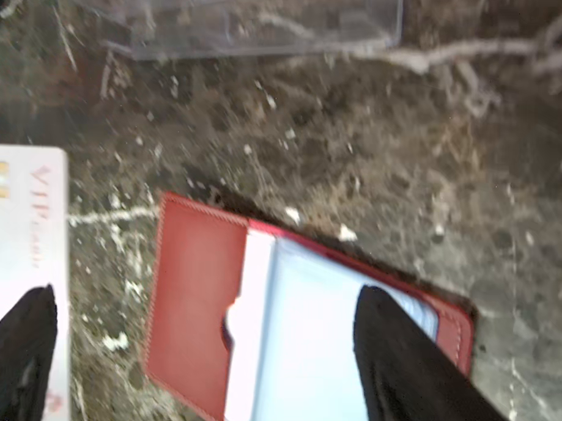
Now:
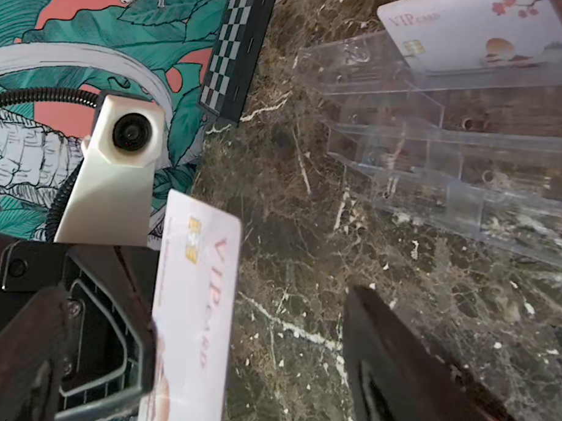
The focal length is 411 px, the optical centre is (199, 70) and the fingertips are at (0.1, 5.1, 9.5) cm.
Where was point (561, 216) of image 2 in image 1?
[293, 0]
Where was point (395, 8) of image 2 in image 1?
out of view
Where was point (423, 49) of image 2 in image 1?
out of view
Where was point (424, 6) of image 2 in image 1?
out of view
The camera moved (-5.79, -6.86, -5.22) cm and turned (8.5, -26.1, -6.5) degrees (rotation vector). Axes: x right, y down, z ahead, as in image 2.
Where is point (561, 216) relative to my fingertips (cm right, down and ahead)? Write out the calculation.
Match in image 1: (293, 0)
Lens distortion: small, but non-square pixels can throw off triangulation
Depth by eye: about 22.7 cm
Right of the camera: about 20.1 cm
Down from the camera: about 7.5 cm
Offset = (right, down, depth) - fingertips = (20.1, 7.5, 22.7) - (0.1, 5.1, 9.5) = (20.0, 2.4, 13.2) cm
Between the fingers? no
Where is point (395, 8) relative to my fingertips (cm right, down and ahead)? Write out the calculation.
Match in image 1: out of view, so can't triangulate
Depth by eye: about 23.3 cm
Right of the camera: about 11.1 cm
Down from the camera: about -3.3 cm
Offset = (right, down, depth) - fingertips = (11.1, -3.3, 23.3) - (0.1, 5.1, 9.5) = (11.0, -8.4, 13.8) cm
Between the fingers? no
